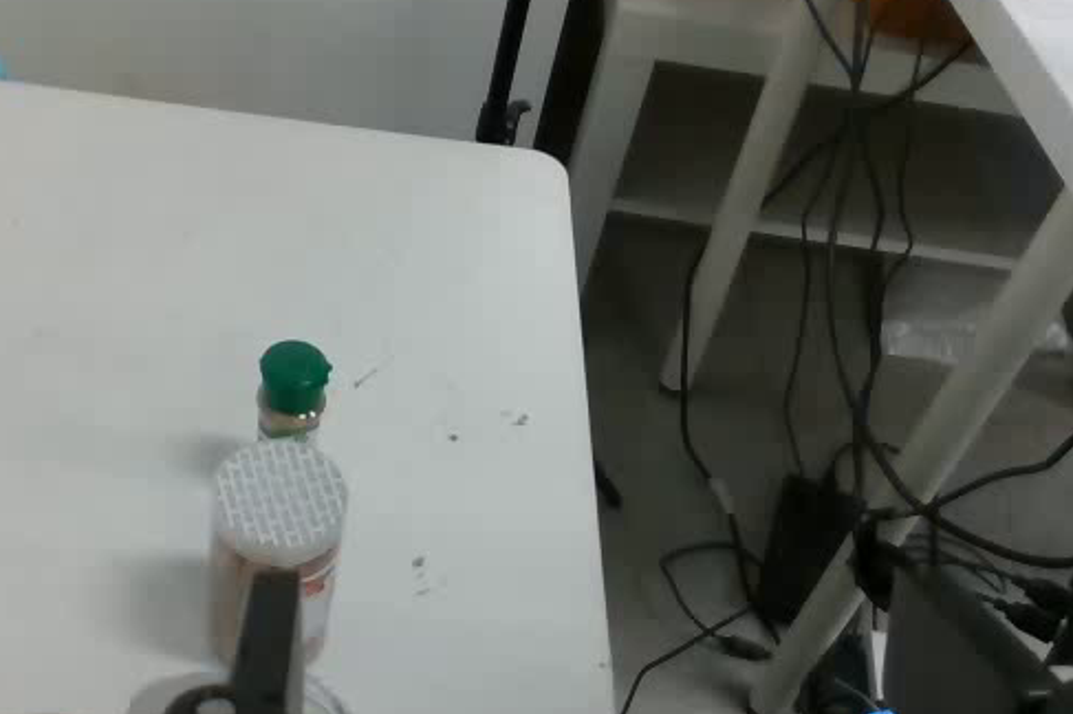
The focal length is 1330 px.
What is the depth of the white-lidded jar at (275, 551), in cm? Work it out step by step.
Physical size ~ 6.1 cm
Opposite edges: (212, 549), (337, 553)
Apparent size = sqrt((337 - 212)**2 + (553 - 549)**2) = 125 px
Depth = focal length * physical size / apparent size = 1330 * 6.1 / 125 = 64.9 cm
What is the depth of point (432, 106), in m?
1.418
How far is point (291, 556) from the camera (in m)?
0.611
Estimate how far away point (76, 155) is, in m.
0.942
